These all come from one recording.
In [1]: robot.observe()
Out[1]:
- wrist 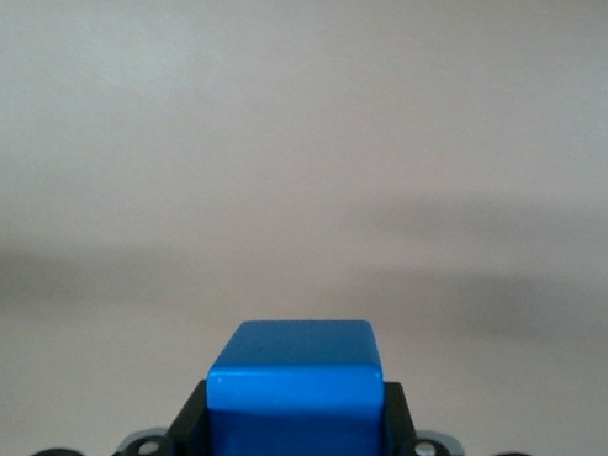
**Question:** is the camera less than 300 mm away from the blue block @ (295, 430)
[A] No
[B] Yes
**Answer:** B

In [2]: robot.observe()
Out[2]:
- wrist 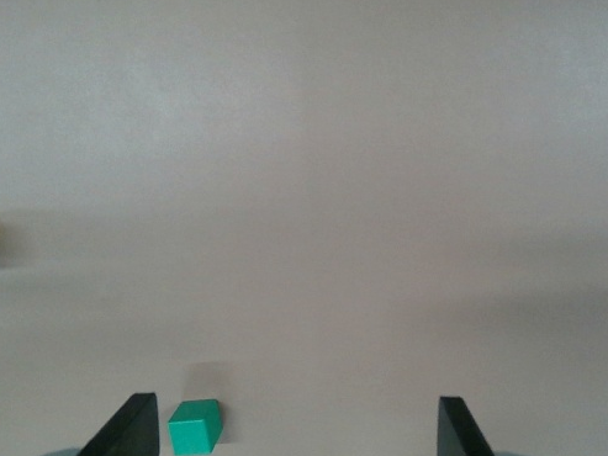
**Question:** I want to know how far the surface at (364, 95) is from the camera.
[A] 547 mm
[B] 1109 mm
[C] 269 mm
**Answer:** A

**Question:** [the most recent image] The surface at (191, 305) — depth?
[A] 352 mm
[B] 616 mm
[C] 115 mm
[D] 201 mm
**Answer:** B

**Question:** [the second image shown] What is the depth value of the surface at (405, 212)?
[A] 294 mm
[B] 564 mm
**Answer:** B

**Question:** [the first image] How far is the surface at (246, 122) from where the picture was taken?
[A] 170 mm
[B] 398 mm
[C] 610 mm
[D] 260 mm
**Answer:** B

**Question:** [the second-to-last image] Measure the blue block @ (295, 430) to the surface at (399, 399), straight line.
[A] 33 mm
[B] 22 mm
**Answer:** A

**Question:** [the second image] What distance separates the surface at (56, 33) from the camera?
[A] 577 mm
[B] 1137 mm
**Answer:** A

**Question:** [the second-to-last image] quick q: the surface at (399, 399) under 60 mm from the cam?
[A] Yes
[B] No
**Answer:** B

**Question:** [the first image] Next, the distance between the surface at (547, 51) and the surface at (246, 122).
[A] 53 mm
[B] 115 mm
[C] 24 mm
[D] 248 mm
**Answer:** D

